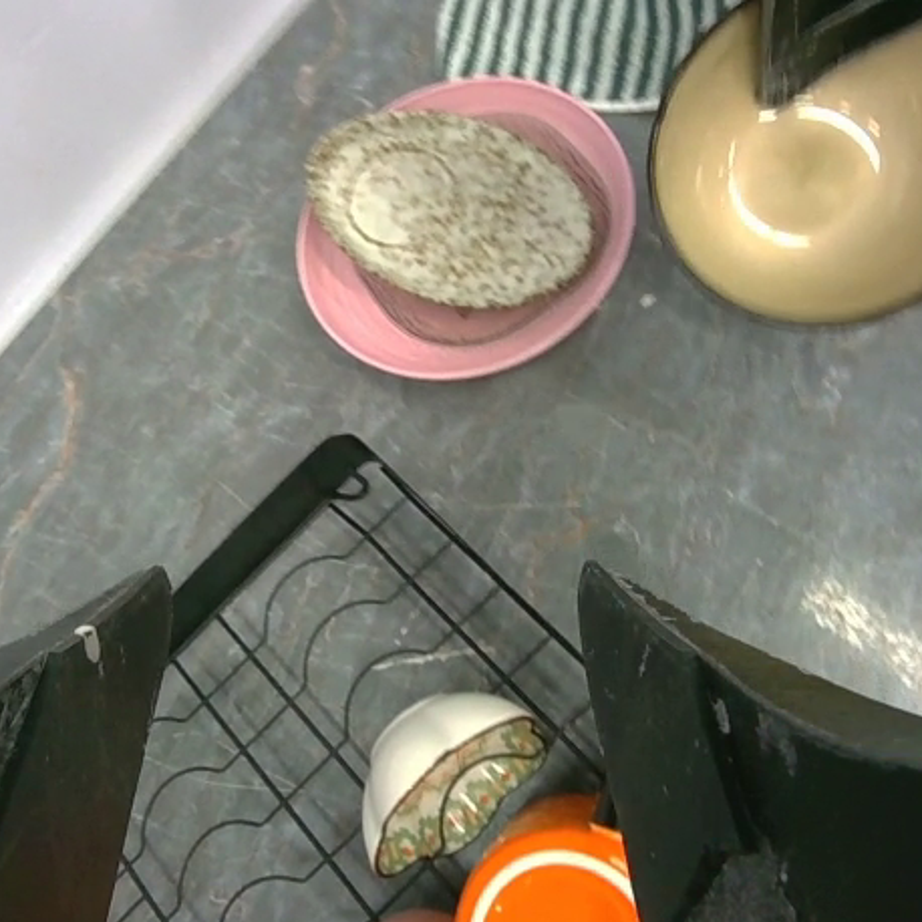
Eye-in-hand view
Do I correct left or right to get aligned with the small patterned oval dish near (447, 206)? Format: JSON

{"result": "right"}

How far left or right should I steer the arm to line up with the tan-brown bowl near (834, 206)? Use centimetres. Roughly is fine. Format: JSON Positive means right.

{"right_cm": 19}

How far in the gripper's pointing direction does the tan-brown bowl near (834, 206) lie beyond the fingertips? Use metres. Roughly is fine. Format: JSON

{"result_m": 0.22}

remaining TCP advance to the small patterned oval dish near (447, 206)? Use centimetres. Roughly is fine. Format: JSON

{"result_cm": 34}

